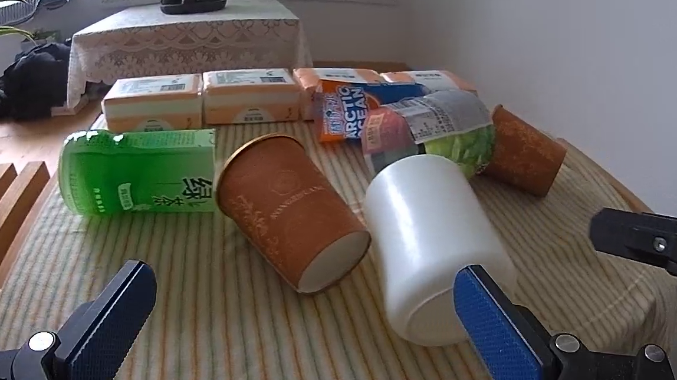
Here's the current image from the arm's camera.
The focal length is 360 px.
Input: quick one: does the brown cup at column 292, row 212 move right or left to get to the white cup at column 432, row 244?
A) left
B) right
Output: B
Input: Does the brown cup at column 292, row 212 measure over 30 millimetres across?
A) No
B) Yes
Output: B
